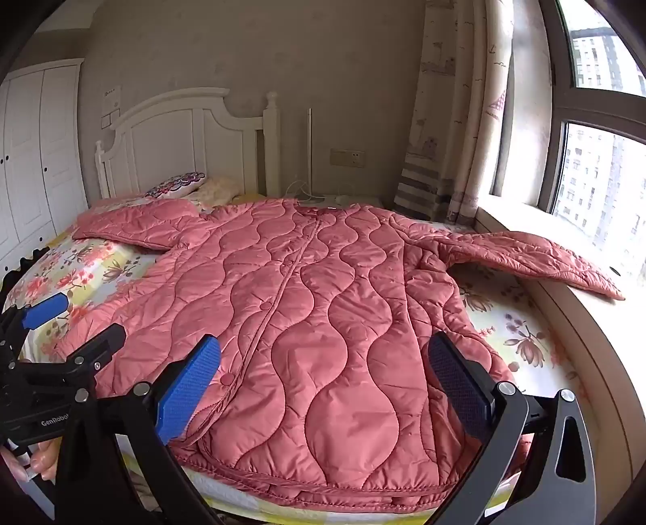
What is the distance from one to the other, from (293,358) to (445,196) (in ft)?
2.504

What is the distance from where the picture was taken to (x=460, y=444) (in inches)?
5.70

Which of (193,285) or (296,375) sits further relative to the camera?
(193,285)

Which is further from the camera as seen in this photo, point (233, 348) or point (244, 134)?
point (244, 134)

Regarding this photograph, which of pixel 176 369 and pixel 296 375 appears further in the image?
pixel 296 375

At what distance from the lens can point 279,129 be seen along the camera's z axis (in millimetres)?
1124

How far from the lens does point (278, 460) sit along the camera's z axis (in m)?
0.144

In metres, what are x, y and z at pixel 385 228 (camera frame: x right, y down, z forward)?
(0.127, -0.081, 0.508)

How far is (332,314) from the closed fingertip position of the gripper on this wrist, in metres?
0.165

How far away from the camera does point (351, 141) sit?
114.4cm

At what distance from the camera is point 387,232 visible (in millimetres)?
490

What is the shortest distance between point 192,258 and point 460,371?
0.421m

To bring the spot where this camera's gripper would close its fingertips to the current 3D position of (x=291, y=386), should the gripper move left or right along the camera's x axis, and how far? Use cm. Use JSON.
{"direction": "left", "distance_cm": 3.0}

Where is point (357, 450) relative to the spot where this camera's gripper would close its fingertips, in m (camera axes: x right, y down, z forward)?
(0.024, 0.104, 0.024)

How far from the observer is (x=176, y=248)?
409 millimetres

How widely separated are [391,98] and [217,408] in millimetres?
1332

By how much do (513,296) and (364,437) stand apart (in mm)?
366

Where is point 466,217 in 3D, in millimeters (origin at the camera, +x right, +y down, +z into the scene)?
(385, -135, 593)

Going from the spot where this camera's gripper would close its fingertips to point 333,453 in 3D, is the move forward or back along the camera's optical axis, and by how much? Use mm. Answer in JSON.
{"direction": "forward", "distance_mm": 22}

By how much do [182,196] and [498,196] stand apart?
4.378 feet

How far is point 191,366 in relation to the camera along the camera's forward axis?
0.254 feet

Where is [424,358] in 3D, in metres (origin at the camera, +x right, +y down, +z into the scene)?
(0.103, 0.093, 0.231)

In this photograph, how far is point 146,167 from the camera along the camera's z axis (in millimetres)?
1228

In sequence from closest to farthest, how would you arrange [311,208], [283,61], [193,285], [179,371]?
[179,371] → [193,285] → [311,208] → [283,61]

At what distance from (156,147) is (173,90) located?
1.239 ft

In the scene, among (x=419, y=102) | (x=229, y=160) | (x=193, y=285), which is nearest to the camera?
(x=193, y=285)

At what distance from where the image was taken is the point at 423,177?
0.889m
